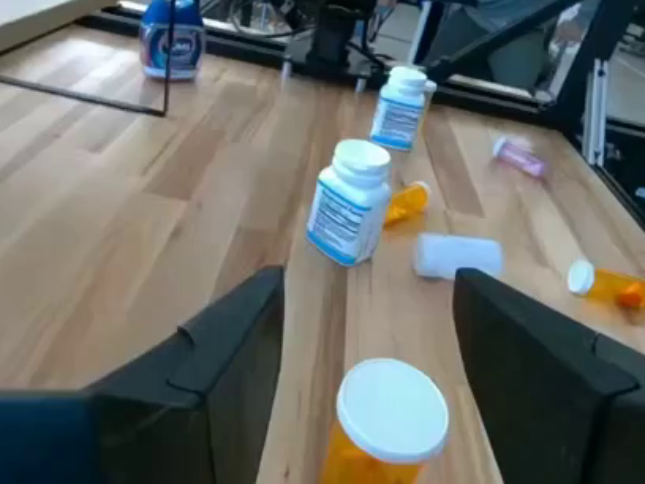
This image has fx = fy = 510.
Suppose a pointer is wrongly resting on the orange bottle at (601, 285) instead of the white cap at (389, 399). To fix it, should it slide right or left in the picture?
left
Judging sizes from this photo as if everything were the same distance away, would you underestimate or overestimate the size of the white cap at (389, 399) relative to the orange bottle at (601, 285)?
overestimate
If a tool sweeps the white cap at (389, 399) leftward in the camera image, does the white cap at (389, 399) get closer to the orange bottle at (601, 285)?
no
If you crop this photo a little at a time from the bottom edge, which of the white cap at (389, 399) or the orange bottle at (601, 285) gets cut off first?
the white cap
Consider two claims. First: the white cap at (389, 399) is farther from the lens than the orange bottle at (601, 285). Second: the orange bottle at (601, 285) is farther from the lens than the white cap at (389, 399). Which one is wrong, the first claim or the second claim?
the first claim
